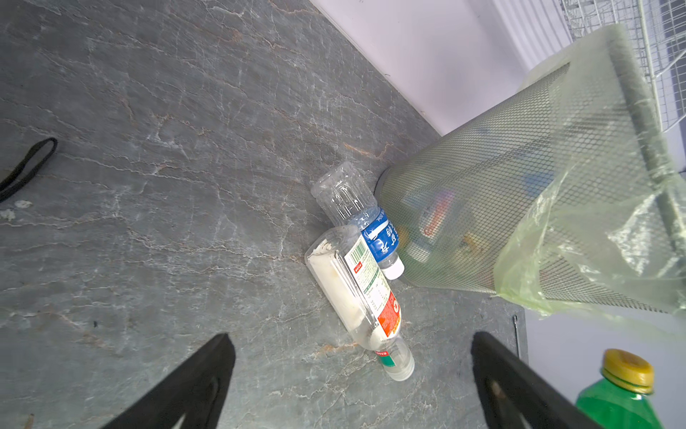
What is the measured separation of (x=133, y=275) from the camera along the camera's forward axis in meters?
0.20

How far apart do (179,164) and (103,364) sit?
0.16 m

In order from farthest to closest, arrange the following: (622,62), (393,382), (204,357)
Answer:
(393,382), (622,62), (204,357)

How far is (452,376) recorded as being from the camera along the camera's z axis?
0.43 meters

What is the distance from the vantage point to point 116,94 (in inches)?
8.46

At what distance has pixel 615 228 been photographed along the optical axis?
16.6 cm

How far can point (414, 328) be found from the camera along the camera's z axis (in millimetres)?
392

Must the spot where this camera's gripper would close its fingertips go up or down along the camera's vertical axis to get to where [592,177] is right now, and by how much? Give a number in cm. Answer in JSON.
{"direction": "up", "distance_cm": 7.4}

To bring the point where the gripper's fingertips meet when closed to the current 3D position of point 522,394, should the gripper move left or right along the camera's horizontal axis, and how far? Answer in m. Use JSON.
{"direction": "right", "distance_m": 0.049}

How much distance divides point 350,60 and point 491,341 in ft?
1.48

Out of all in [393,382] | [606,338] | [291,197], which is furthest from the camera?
[606,338]

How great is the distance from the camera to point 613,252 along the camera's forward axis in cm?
16.9

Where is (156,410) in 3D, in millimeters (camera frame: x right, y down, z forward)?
(-48, 48, 61)

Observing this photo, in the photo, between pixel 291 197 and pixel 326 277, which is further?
pixel 291 197

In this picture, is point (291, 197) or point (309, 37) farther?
point (309, 37)

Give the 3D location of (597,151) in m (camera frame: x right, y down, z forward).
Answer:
(0.181, -0.041, 0.173)

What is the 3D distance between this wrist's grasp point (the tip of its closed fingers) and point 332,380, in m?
0.24

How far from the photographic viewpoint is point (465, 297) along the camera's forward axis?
50.7 centimetres

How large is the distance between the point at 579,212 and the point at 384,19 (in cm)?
42.1

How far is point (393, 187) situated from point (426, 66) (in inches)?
11.13

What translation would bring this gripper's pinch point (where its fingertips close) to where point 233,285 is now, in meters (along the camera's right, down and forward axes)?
(-0.113, 0.020, 0.147)

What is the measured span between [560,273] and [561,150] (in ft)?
0.31

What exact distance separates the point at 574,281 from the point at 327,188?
0.791 ft

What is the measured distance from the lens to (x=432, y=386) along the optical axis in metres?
0.39

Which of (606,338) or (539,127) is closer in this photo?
(539,127)

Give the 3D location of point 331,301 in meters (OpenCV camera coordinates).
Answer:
(-0.016, 0.096, 0.274)

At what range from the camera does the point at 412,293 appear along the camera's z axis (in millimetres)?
408
